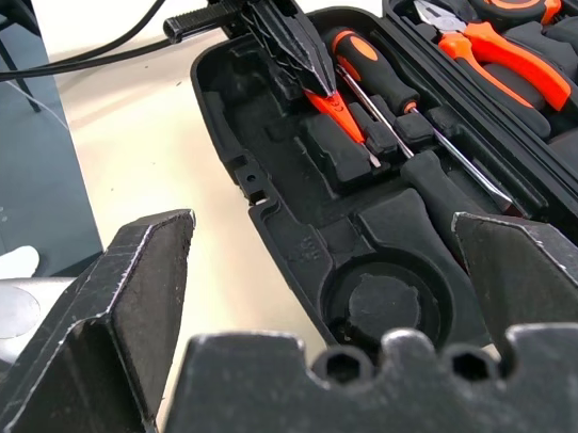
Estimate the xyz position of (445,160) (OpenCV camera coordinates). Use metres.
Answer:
(0.088, -0.032, 0.237)

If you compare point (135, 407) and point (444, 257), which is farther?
point (444, 257)

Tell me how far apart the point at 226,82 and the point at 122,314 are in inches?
9.65

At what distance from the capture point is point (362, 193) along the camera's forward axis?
0.234 m

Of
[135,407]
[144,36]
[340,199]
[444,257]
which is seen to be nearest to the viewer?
[135,407]

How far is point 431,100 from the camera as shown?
25.5 centimetres

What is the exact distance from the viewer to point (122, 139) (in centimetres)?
28.5

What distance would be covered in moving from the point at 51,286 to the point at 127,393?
0.380m

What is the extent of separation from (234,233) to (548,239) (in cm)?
18.3

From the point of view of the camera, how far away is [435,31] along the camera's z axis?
284mm

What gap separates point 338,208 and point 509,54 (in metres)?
0.154

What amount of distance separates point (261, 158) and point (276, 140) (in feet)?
0.056

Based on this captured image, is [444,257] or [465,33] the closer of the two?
[444,257]

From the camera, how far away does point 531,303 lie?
0.238ft

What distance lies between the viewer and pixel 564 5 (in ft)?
0.962

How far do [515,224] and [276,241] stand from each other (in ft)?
0.447

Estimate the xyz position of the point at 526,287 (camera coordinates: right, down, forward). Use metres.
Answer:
(0.042, 0.013, 0.074)

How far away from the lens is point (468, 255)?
9.8 centimetres

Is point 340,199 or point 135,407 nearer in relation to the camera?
point 135,407

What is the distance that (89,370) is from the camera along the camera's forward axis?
61 millimetres

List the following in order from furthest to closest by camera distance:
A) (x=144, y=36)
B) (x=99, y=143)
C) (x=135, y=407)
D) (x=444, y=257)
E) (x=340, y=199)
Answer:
(x=144, y=36) > (x=99, y=143) > (x=340, y=199) > (x=444, y=257) > (x=135, y=407)

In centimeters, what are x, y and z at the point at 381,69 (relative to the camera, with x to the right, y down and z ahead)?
(5.9, -9.3, 26.7)

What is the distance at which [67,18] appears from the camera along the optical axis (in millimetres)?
369
